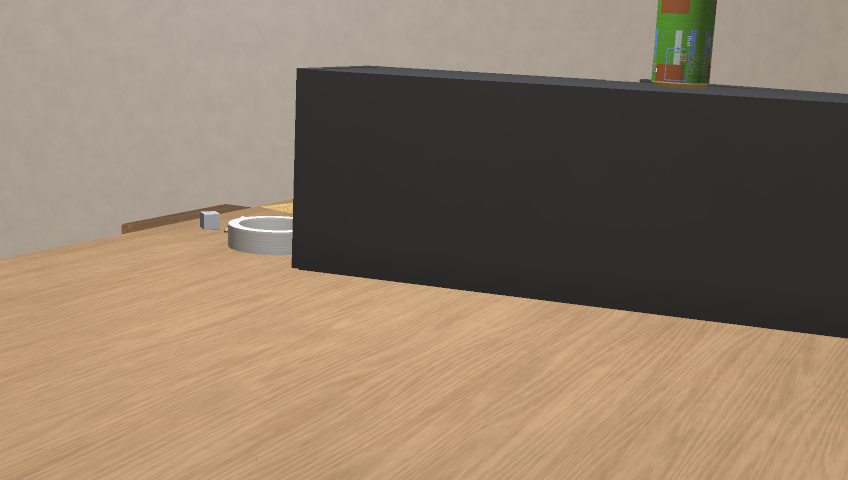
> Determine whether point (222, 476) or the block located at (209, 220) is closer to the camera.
point (222, 476)
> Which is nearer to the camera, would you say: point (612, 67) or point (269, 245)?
point (269, 245)
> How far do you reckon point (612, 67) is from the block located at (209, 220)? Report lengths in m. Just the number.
3.165
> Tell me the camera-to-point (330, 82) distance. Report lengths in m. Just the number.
1.027
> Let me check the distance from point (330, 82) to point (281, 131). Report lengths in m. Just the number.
3.042
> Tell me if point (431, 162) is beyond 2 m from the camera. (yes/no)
no
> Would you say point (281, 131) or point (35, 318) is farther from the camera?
point (281, 131)
